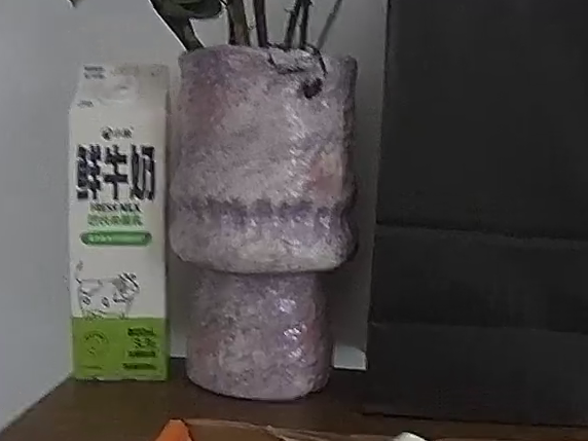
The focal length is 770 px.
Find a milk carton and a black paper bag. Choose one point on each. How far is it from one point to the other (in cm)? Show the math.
Milk carton: at (118, 112), depth ≈ 51.4 cm
Black paper bag: at (570, 103), depth ≈ 48.0 cm
Offset in the image plane ≈ 30.8 cm
Depth offset = 51.4 − 48.0 = 3.4 cm
Total distance = √(offset in the image plane² + depth offset²) = √(30.8² + 3.4²) = 31.0 cm
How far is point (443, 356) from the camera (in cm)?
50.8
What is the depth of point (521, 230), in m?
0.494
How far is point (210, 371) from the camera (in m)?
0.539
